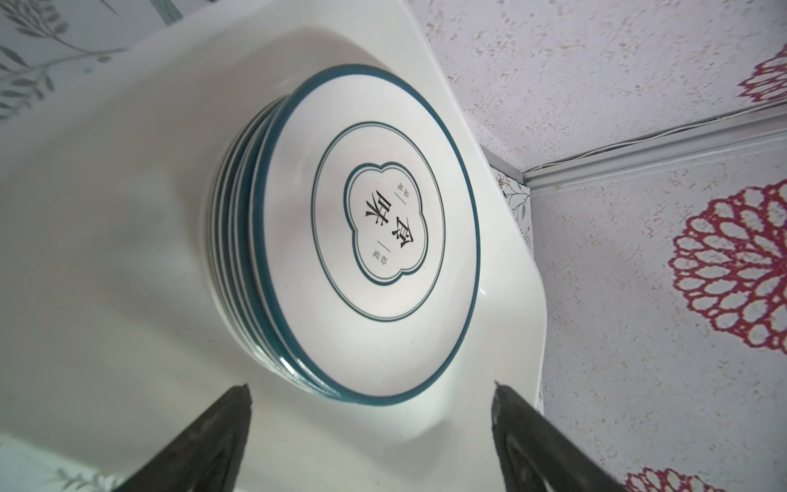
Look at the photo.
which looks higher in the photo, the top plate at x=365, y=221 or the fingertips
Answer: the top plate at x=365, y=221
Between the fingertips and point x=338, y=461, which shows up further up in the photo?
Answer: the fingertips
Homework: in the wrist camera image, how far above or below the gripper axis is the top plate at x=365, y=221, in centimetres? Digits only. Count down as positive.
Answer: -2.7
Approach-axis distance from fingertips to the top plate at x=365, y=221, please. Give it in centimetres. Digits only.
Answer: 8.6
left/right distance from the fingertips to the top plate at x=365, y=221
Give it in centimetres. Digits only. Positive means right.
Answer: -0.6
